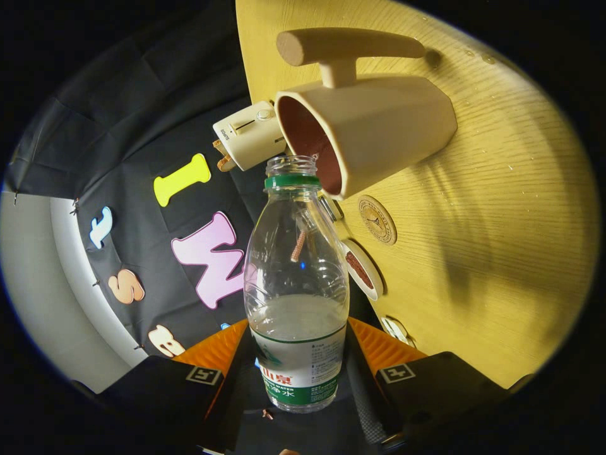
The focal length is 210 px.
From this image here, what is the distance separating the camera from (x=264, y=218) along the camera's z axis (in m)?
0.11

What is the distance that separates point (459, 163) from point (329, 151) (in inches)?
4.41

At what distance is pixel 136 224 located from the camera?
0.74m

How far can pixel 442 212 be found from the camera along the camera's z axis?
18.3cm

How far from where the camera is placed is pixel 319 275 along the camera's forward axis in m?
0.10

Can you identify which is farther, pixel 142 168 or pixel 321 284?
pixel 142 168

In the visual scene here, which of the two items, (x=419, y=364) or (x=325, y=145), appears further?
(x=325, y=145)

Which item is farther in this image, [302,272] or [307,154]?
[307,154]

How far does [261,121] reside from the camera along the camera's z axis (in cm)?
42.0

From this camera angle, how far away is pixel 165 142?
768 millimetres

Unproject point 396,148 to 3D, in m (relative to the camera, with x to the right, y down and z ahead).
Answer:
(0.052, -0.051, 0.100)

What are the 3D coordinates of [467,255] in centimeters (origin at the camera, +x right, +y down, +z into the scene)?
(18.1, 3.3, 17.3)

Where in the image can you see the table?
[492,240]

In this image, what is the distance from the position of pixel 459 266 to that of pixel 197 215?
0.84 metres

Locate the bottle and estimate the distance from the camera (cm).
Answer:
[297, 284], 9.7 cm

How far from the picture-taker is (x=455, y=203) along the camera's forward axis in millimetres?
159

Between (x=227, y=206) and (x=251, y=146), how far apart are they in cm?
38.5

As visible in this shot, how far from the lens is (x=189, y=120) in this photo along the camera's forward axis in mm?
763

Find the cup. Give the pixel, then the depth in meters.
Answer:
(363, 135), 0.087 meters

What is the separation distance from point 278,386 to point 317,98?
188 millimetres
